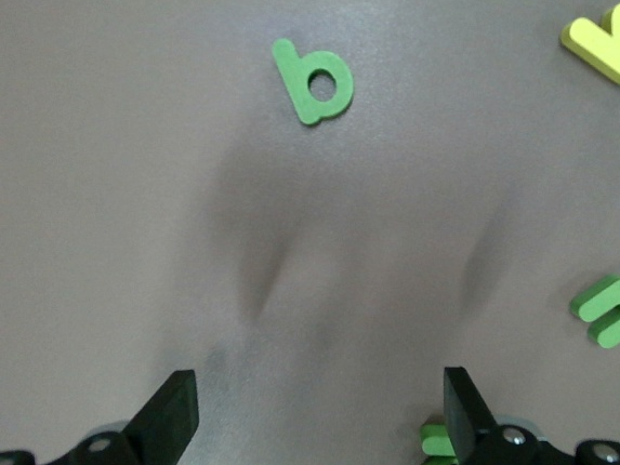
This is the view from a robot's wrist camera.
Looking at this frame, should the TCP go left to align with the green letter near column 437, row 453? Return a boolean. False
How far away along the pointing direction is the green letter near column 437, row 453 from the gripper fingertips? 0.008 meters along the approach axis.
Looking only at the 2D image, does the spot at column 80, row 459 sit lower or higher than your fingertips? In the 2D image, the spot at column 80, row 459 appears lower than the fingertips.
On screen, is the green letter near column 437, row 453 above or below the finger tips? The green letter near column 437, row 453 appears below the finger tips in the image.
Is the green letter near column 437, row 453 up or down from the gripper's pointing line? Go down.
